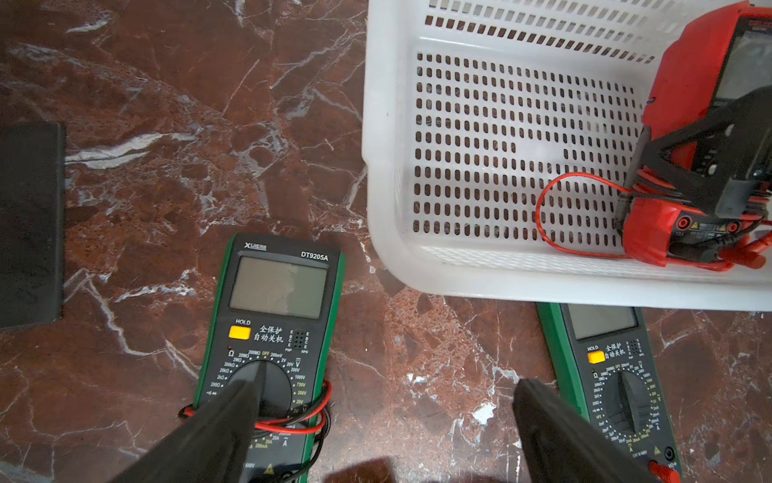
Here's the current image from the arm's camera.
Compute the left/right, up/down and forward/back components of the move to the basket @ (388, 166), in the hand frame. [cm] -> right 0.2 cm / up 5.7 cm / forward 7.6 cm
